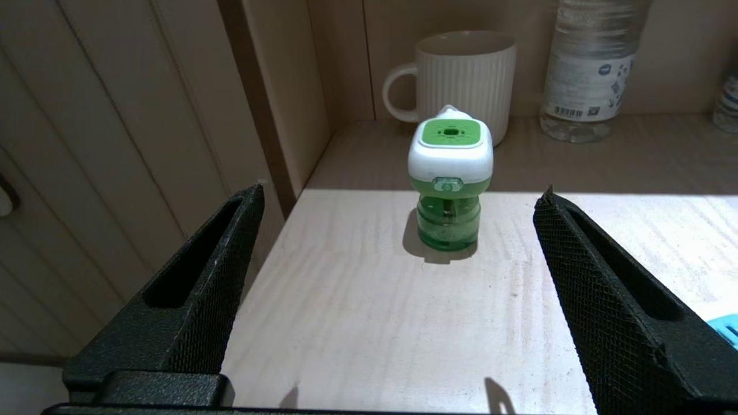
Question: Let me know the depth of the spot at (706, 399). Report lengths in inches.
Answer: The camera is 2.4 inches from the spot at (706, 399).

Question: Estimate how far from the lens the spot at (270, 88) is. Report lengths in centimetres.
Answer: 27.0 centimetres from the camera.

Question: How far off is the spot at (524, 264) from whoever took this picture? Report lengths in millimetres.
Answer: About 250 millimetres from the camera.

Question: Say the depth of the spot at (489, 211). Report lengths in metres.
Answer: Estimated at 0.294 metres.

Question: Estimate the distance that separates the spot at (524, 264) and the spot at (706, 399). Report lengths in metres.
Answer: Straight line: 0.195 metres.

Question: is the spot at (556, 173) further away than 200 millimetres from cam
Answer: yes

